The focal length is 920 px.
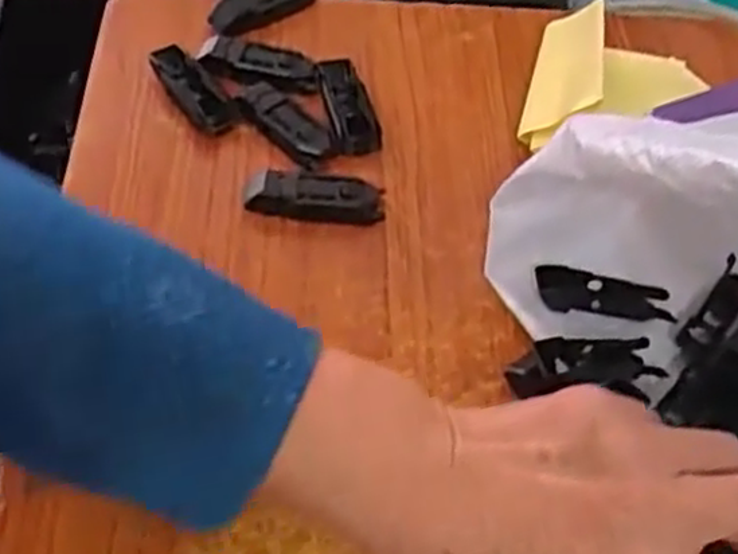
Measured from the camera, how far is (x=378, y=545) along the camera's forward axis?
0.934 feet

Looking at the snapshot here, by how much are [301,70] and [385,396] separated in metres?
0.26

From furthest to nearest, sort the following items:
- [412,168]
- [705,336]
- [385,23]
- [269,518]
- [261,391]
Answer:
[385,23] > [412,168] > [705,336] > [269,518] > [261,391]

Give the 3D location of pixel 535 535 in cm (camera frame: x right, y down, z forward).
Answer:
(5.1, 7.9, 28.0)

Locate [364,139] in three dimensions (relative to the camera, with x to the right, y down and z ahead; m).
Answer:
(-0.002, -0.071, 0.475)

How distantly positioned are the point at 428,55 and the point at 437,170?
0.09m

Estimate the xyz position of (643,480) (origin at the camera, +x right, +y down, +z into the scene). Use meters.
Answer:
(0.087, 0.064, 0.287)

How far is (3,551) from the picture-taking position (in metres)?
0.35

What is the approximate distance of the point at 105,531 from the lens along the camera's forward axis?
359 millimetres

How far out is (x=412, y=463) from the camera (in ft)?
0.94

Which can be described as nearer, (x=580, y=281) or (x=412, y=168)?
(x=580, y=281)

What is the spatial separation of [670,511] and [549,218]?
16.8 cm

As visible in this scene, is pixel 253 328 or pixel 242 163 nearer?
pixel 253 328

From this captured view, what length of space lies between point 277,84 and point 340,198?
91 mm

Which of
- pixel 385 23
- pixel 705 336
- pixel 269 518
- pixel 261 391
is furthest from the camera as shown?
pixel 385 23

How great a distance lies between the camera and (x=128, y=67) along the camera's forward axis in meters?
0.50

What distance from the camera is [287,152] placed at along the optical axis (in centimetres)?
47.3

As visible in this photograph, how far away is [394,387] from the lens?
299 mm

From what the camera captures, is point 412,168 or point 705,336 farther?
point 412,168

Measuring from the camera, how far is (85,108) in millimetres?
471

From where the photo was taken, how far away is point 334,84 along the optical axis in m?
0.50

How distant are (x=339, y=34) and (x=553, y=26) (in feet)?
0.41

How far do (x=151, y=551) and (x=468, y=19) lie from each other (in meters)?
0.35
